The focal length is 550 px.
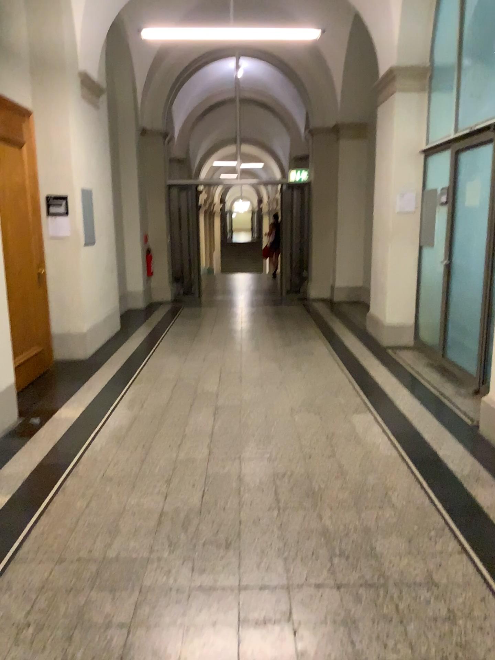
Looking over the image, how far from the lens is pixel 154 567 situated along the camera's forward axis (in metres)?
2.36

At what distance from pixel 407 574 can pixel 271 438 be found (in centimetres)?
156

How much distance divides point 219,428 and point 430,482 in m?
1.50

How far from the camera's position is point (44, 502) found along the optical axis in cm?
291

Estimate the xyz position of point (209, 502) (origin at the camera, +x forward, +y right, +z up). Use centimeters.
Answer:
(289, -20, -95)

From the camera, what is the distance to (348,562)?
7.82 feet

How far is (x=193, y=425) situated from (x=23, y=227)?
2369mm

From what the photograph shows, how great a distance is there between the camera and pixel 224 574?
7.56ft

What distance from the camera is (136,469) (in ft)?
10.8

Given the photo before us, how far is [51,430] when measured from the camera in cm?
388

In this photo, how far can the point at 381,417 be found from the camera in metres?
4.10

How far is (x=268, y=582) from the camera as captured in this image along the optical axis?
2.25m

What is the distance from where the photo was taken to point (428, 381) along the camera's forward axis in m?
4.99

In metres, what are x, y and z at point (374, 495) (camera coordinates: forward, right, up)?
(2.97, 0.69, -0.93)

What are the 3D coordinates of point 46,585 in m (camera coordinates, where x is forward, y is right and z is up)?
(2.25, -0.82, -1.08)

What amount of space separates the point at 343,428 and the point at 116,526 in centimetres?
183

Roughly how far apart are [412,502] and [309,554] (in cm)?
74
